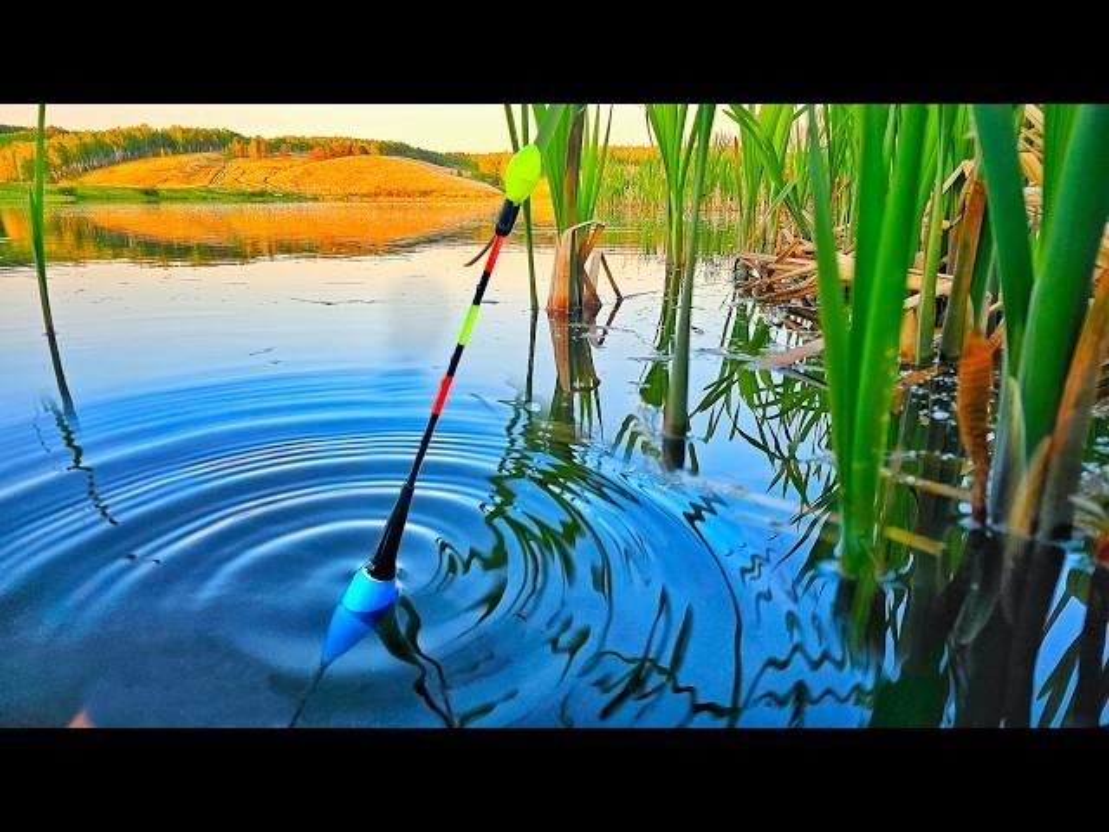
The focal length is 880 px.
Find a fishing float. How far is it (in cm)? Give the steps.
Location: (383, 560)
Opposite edges: (321, 675), (534, 144)
Apparent size = sqrt((534 - 321)^2 + (675 - 144)^2) = 572 px
True size ≈ 22.0 cm
Distance = focal length * true size / apparent size = 880 * 22.0 / 572 = 33.8 cm
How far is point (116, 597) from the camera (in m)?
0.360
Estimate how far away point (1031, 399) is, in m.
0.374
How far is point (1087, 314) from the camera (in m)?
0.366
